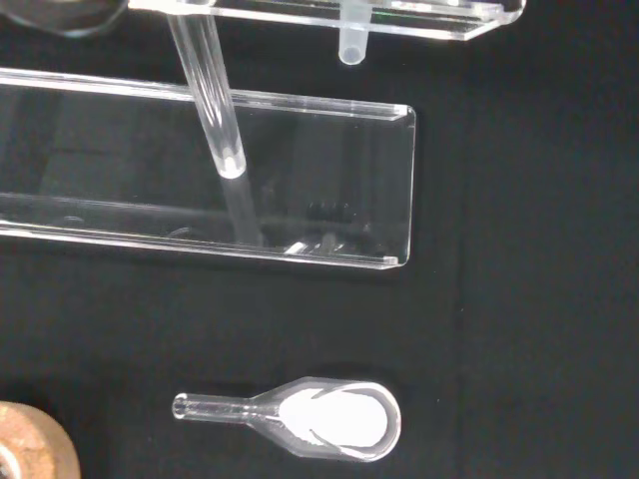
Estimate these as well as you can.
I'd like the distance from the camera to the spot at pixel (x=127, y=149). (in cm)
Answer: 33.8 cm
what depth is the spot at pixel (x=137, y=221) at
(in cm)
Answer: 32.5 cm
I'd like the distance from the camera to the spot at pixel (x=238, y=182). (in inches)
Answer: 13.1 in
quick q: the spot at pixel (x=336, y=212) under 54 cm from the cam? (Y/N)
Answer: Y
